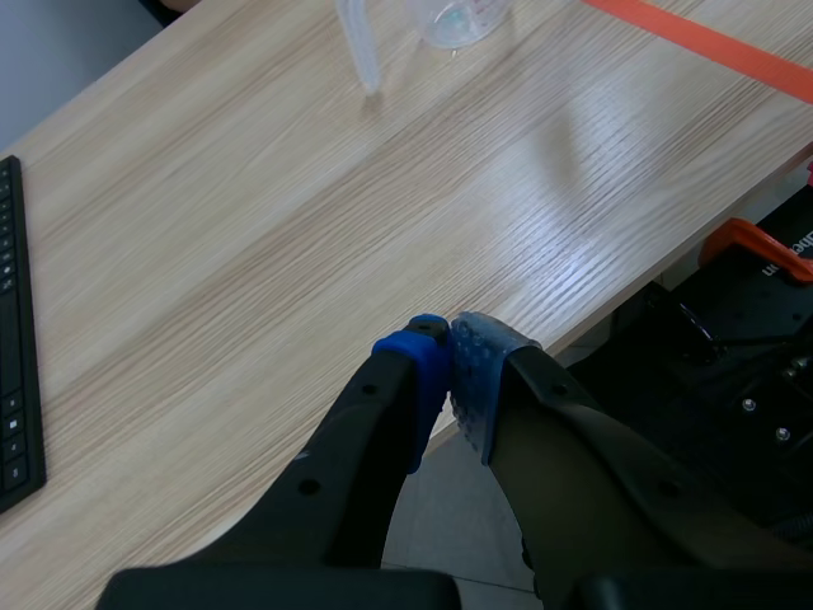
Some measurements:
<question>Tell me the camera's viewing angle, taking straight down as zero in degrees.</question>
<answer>About 34°.</answer>
